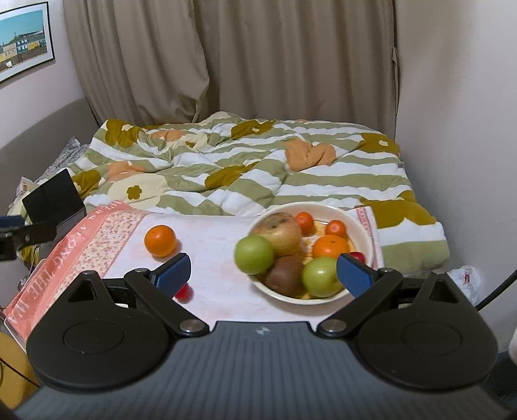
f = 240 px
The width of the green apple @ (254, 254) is 5.2 centimeters.
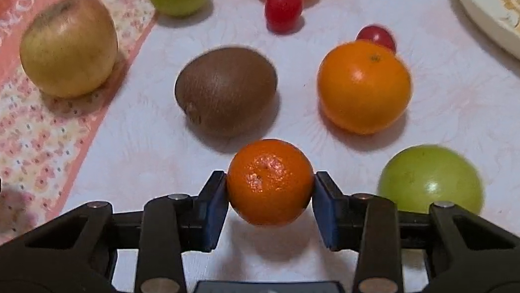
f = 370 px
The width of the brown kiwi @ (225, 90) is 5.7 centimeters.
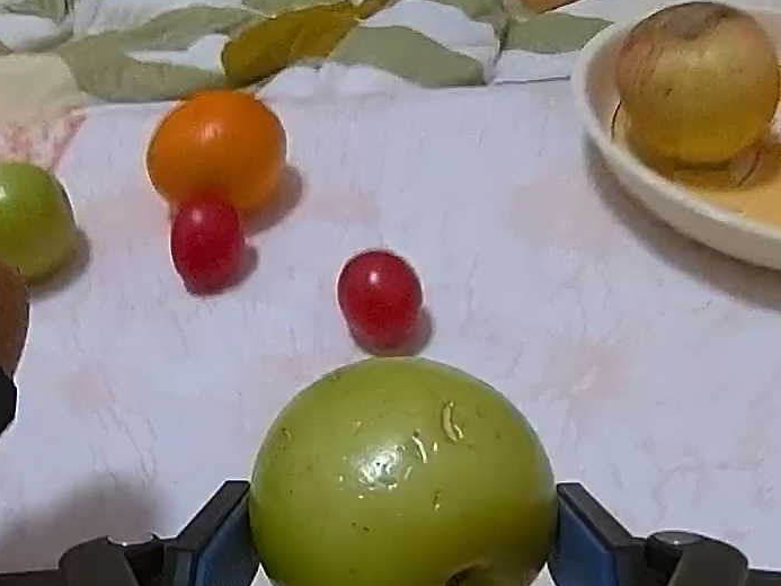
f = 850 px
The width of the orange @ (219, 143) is 5.7 centimeters.
